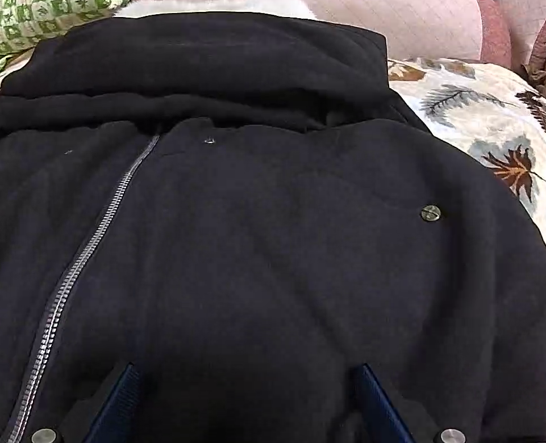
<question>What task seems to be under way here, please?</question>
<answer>The gripper seems to be handling the clothing laid out in front of it, perhaps to fold or arrange it.</answer>
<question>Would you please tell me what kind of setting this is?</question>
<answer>It looks like a bed or similar soft furnishing, with a leaf-patterned cover.</answer>
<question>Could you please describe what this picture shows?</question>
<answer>A dark garment with a silver zipper and round metal snaps is spread out in front of the camera, with leaf-patterned, pink and green patterned fabrics behind it and two dark blue gripper tips at the bottom edge.</answer>
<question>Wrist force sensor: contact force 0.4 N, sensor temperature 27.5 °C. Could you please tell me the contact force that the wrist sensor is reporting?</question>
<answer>It is 0.4 N.</answer>
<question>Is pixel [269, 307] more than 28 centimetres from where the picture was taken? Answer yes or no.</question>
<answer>No</answer>
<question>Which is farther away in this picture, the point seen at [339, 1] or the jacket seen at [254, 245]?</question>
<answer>The point seen at [339, 1], it's more distant.</answer>
